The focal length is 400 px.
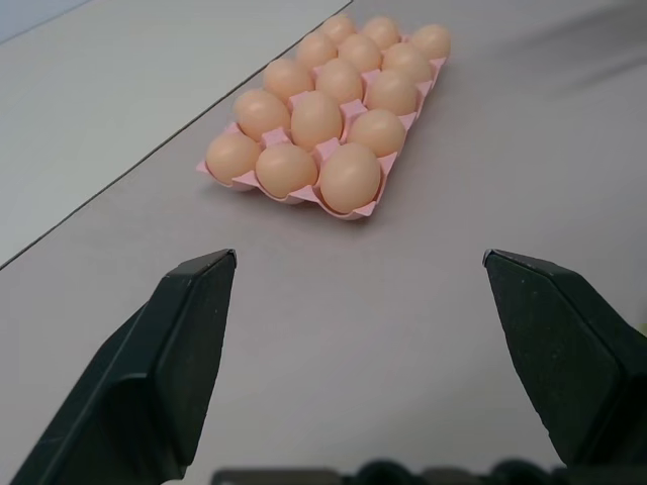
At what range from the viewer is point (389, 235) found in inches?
10.44

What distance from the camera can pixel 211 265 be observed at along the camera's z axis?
0.282 feet

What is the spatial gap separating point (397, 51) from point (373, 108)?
0.06 metres

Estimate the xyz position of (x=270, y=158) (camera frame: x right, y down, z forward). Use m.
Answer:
(-0.036, -0.057, 0.265)

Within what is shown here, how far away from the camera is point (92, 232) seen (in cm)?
29.7

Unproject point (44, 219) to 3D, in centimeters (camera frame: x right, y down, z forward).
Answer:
(-22.3, -2.0, 31.3)

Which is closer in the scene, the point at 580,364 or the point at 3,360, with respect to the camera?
the point at 580,364

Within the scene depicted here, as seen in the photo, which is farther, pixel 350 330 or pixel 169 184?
pixel 169 184

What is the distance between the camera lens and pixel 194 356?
0.235 feet

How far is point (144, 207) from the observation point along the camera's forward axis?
30.7 centimetres

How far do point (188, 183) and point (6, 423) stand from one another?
0.631ft

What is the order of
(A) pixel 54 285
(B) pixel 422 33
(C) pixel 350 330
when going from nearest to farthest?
1. (C) pixel 350 330
2. (A) pixel 54 285
3. (B) pixel 422 33

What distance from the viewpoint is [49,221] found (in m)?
0.31

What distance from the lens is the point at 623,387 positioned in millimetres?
59

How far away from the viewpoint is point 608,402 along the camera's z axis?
62 mm

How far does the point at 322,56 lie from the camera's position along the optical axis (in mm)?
349

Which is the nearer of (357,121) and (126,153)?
(357,121)

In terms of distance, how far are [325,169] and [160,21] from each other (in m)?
0.43

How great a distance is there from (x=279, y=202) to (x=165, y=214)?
0.287 feet

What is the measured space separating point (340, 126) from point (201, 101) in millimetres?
171

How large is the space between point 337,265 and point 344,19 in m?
0.26

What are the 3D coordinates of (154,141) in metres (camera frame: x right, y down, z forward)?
(-0.154, -0.093, 0.358)

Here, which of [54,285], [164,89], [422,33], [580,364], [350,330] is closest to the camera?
[580,364]
